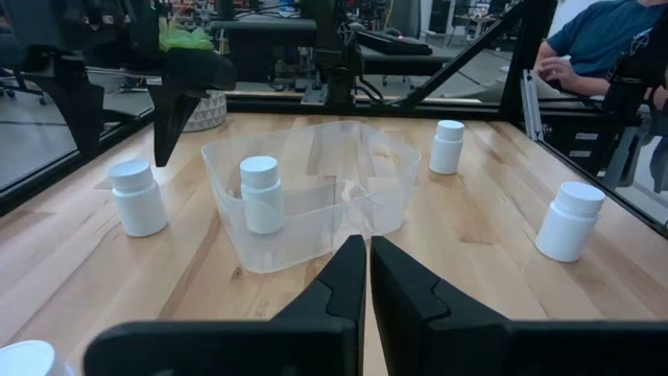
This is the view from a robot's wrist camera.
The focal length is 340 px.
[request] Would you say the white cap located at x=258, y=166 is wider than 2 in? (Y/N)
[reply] N
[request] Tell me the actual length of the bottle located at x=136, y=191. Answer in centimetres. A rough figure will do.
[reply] 8 cm
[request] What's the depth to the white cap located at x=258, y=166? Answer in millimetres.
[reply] 318 mm
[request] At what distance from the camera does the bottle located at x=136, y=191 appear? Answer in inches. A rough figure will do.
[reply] 13 in
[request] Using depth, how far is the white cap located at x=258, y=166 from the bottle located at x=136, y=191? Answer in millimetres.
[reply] 125 mm
